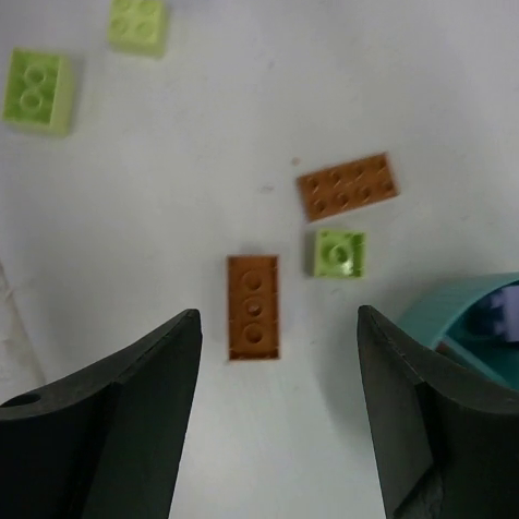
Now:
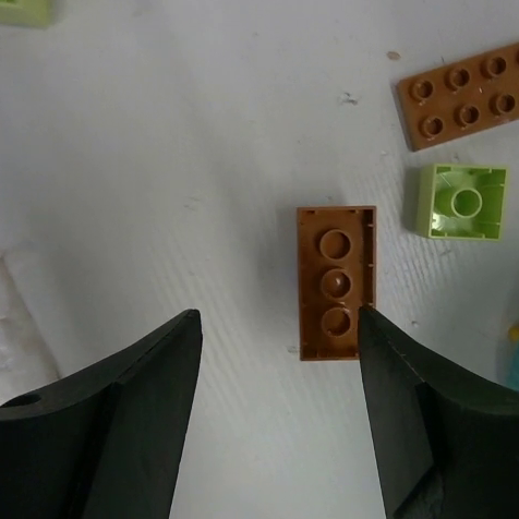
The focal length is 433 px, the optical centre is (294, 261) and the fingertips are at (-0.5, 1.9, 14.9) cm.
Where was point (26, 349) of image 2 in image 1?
[21, 363]
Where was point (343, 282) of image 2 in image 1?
[258, 306]
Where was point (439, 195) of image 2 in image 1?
[323, 250]
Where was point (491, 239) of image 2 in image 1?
[357, 278]
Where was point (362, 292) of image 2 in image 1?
[271, 312]
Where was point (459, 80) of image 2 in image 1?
[334, 178]
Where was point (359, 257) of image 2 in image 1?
[268, 289]
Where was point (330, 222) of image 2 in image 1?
[249, 266]
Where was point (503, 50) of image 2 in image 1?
[361, 161]
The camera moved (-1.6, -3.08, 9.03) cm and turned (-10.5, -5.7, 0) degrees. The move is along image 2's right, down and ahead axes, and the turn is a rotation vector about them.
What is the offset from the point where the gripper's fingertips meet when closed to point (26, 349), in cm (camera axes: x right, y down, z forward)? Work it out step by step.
In image 1: (21, 363)
Lens distortion: small
With the camera's turn undone = (21, 363) rotated by (10.5, 5.7, 0) degrees = (84, 279)
Parallax in y = 279 - 349 = -70 px
Pixels from centre = 279 - 261 = 18 px
Depth = (focal length * move down - pixels from centre * move ahead) / parallax = (433 * (-3.08) - 18 * 9.03) / (-70) = (-1333.64 - 162.54) / (-70) = -1496.18 / (-70) = 21.4 cm
Right of the camera ~ -13.5 cm
Down from the camera ~ 4.4 cm
From the fingertips = (right, down, depth) - fingertips = (-13.5, 4.4, 21.4) - (-0.5, 1.9, 14.9) = (-13.0, 2.5, 6.5) cm
Would closing now pinch that exact spot? no
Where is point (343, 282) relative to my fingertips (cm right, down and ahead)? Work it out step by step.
In image 1: (258, 306)
Lens distortion: small
With the camera's turn undone = (258, 306) rotated by (10.5, 5.7, 0) degrees = (301, 226)
Parallax in y = 226 - 282 = -56 px
Pixels from centre = 226 - 261 = -35 px
Depth = (focal length * move down - pixels from centre * move ahead) / parallax = (433 * (-3.08) - (-35) * 9.03) / (-56) = (-1333.64 - (-316.05)) / (-56) = -1017.59 / (-56) = 18.2 cm
Right of the camera = (x - centre x) * depth / focal length = (343 - 294) * 18.2 / 433 = 2.1 cm
Down from the camera = (y - centre y) * depth / focal length = (282 - 261) * 18.2 / 433 = 0.9 cm
From the fingertips = (right, down, depth) - fingertips = (2.1, 0.9, 18.2) - (-0.5, 1.9, 14.9) = (2.6, -1.0, 3.3) cm
Would closing now pinch that exact spot? no
